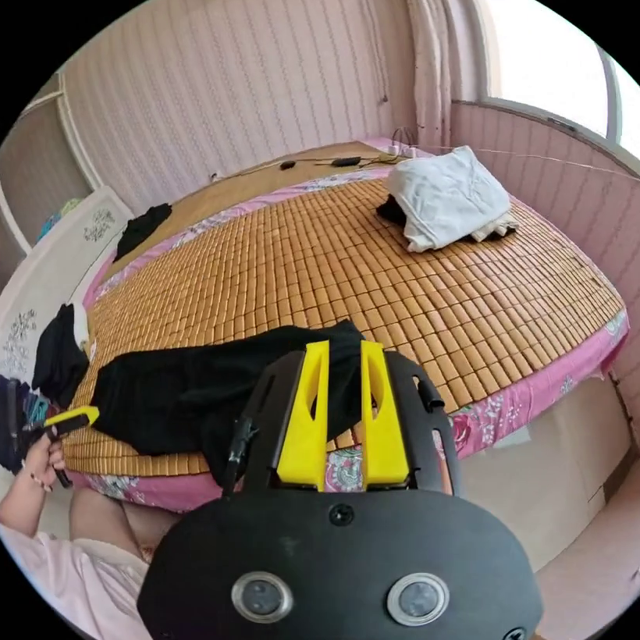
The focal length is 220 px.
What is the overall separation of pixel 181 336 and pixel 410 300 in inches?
18.84

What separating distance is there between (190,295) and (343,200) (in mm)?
537

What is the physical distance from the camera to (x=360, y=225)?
540mm

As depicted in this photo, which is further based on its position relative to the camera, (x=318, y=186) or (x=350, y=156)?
(x=350, y=156)

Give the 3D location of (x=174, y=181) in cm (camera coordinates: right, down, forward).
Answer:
(-119.1, -113.9, 139.0)

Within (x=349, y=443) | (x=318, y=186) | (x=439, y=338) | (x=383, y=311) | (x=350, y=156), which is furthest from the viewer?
(x=350, y=156)

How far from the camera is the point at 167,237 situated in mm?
937

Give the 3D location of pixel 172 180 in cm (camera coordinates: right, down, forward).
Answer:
(-120.3, -114.6, 138.2)

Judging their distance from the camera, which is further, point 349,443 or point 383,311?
point 383,311

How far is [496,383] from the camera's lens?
23.3 cm

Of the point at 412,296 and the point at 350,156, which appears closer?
the point at 412,296

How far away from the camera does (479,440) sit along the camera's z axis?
0.718 feet

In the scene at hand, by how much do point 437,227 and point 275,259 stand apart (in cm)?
37.0

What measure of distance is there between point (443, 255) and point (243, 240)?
54.7cm

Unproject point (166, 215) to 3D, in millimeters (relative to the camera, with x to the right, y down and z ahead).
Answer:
(-1068, -740, 1248)

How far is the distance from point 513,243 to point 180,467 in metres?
0.832

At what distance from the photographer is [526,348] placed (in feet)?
0.804

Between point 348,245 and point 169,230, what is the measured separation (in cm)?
107.1

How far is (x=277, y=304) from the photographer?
16.49 inches

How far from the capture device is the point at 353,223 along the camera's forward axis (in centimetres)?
55.2

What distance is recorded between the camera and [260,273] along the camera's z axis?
0.503 metres

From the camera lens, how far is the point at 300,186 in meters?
0.846

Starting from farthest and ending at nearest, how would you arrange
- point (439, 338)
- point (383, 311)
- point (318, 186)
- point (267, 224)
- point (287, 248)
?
point (318, 186) → point (267, 224) → point (287, 248) → point (383, 311) → point (439, 338)
